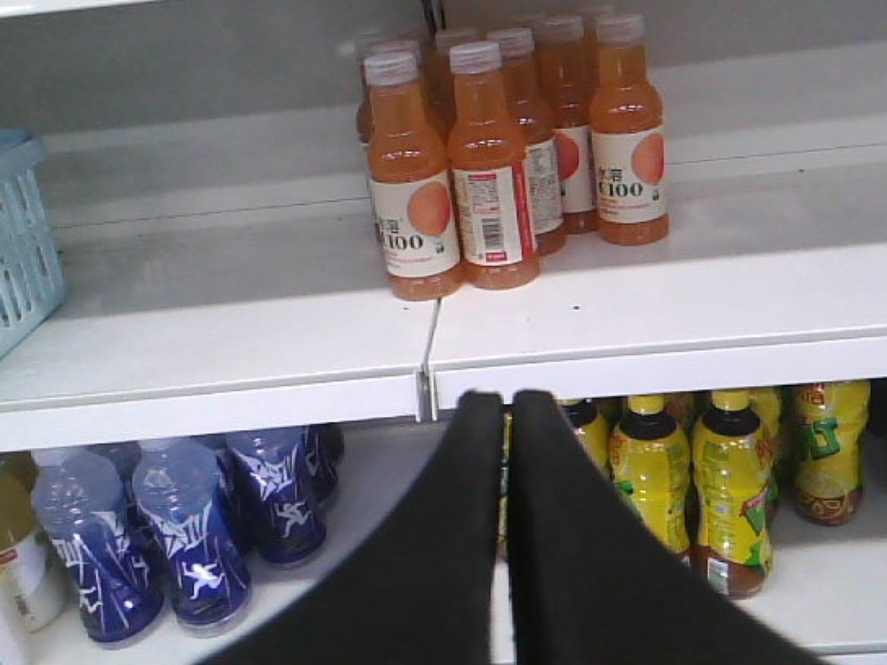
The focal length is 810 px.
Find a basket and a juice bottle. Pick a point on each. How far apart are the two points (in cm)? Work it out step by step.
Basket: pixel (25, 277), depth ~ 68.1 cm
Juice bottle: pixel (626, 103), depth ~ 68.6 cm
Difference in the image plane ~ 52.5 cm
Depth difference = 68.6 - 68.1 = 0.5 cm
Straight-line distance = sqrt(difference in the image plane**2 + depth difference**2) = sqrt(52.5**2 + 0.5**2) = 52.5 cm
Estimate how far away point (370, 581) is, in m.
0.070
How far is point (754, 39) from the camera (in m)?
0.814
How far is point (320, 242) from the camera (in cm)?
82.0
